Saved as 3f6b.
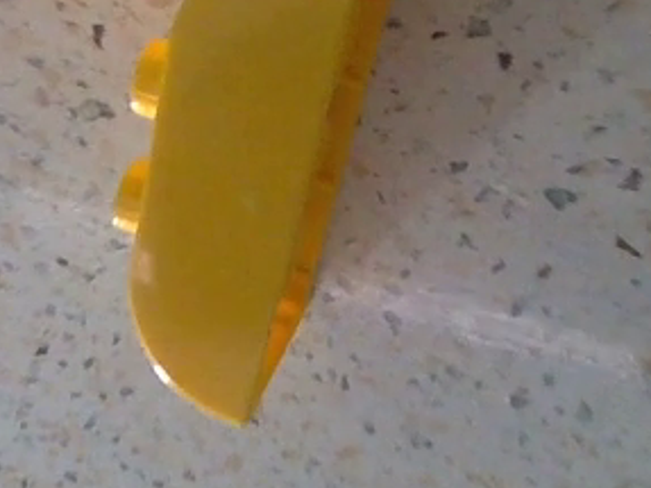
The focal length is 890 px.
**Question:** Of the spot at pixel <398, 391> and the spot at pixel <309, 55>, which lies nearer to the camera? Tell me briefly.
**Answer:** The spot at pixel <309, 55> sits closer.

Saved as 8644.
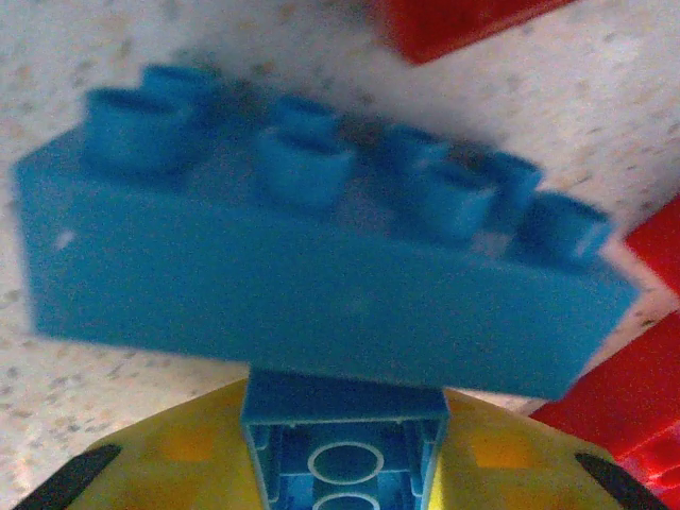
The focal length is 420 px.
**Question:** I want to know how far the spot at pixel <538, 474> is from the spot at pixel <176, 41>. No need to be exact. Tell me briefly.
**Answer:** Looks like 3 inches.

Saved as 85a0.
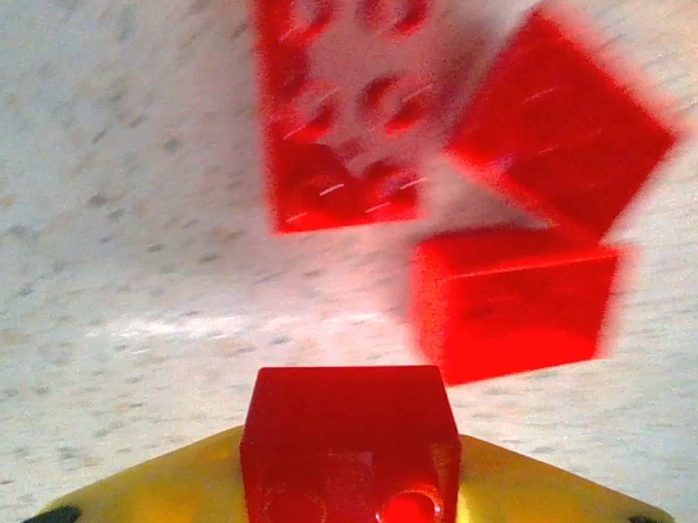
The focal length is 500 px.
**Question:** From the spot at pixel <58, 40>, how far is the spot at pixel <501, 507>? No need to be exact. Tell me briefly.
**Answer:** Around 4 inches.

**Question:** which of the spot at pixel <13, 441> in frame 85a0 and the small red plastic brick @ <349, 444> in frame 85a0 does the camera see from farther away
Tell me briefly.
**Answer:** Farther: the spot at pixel <13, 441> in frame 85a0

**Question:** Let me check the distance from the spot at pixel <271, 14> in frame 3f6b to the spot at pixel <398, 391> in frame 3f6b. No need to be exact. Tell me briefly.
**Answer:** About 3 inches apart.

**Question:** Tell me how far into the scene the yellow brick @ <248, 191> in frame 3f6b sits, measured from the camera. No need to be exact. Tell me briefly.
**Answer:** Roughly 4 inches.

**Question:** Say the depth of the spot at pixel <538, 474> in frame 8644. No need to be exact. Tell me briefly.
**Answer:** 2 inches, roughly.

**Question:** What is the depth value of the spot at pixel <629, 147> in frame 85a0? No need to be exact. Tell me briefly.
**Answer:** Depth: 4 inches.

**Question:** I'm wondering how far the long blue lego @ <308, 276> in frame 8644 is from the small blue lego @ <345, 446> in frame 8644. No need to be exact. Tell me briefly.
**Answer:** Just about 2 inches.

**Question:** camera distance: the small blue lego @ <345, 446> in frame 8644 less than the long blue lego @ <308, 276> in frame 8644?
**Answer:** No

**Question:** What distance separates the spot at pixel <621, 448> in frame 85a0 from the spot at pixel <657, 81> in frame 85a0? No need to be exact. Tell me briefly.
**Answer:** Best guess: 6 inches.

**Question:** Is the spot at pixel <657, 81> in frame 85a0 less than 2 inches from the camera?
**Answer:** No

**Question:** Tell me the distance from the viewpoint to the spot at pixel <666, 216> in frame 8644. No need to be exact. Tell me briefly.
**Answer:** Depth: 3 inches.

